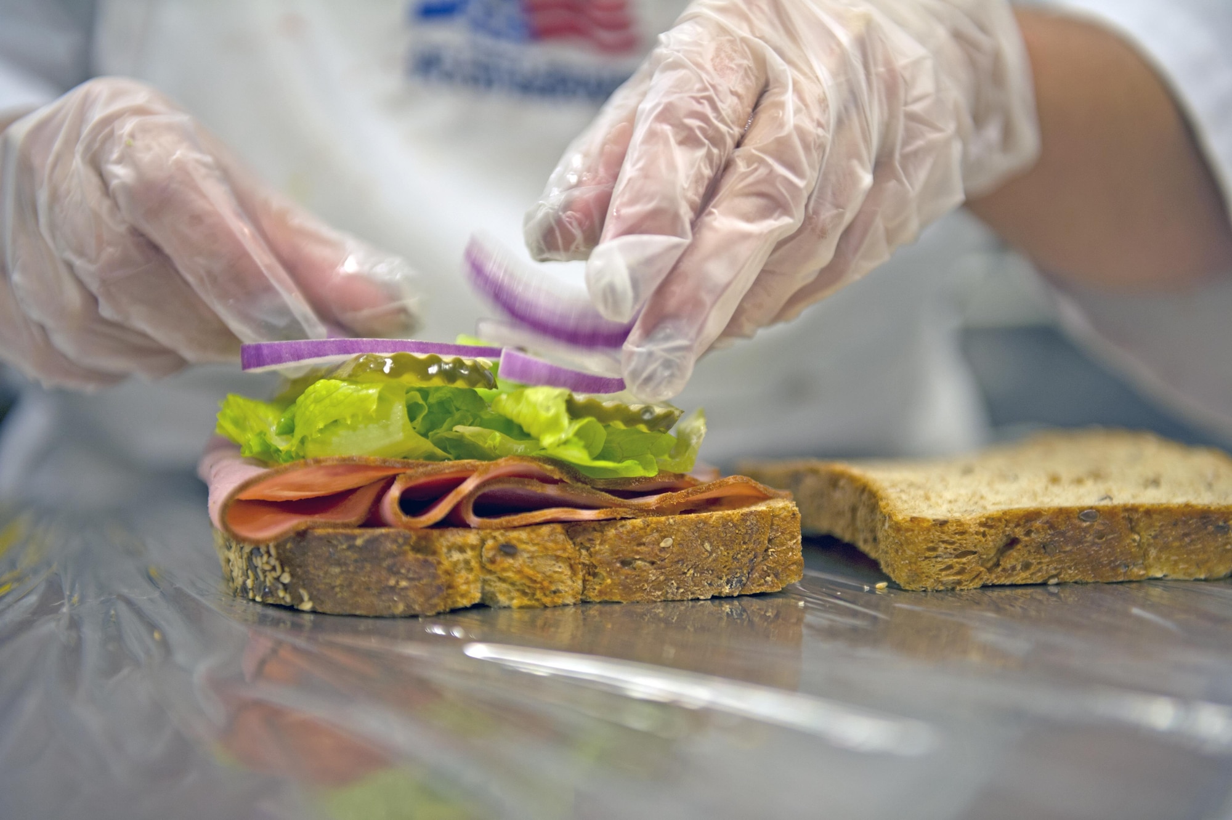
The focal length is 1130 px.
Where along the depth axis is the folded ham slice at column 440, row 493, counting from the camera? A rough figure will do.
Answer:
229 mm
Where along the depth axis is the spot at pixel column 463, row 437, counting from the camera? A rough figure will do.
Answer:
232 mm
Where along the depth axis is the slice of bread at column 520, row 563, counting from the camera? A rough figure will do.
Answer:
223 mm
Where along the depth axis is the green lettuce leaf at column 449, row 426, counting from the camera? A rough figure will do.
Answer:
234 mm
